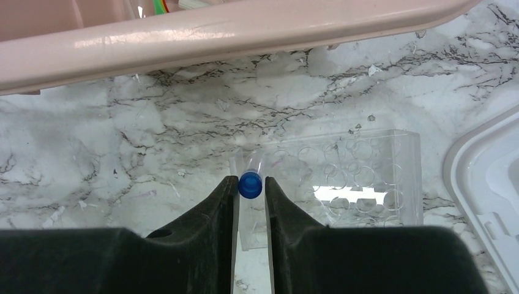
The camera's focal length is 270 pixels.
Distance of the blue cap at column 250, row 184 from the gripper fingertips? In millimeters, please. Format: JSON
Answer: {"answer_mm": 13}
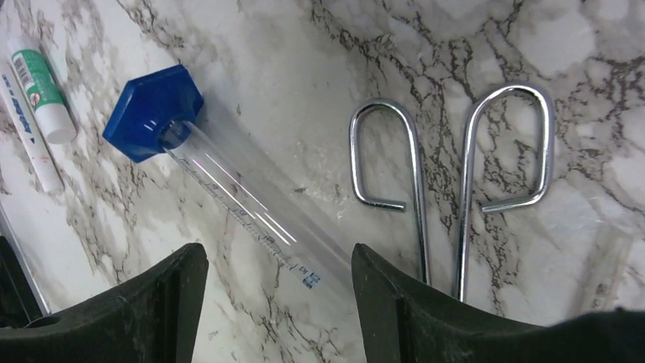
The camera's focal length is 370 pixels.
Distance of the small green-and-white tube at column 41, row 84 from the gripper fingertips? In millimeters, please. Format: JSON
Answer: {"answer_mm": 219}
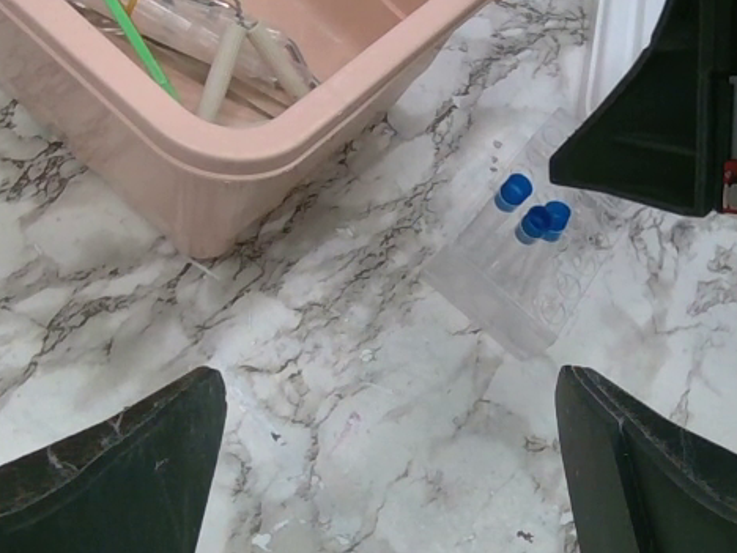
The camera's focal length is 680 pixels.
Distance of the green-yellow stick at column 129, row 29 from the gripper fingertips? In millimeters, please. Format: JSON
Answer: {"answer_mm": 251}
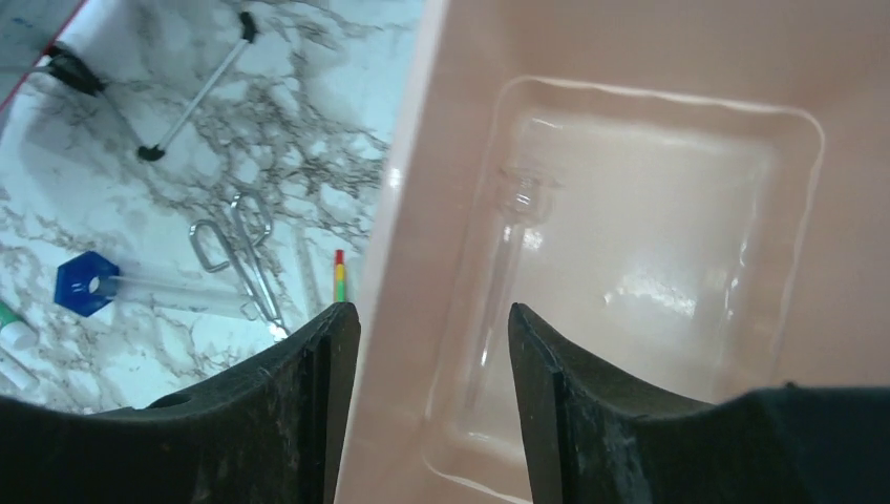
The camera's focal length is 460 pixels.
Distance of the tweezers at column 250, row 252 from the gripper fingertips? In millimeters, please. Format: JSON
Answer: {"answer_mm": 280}
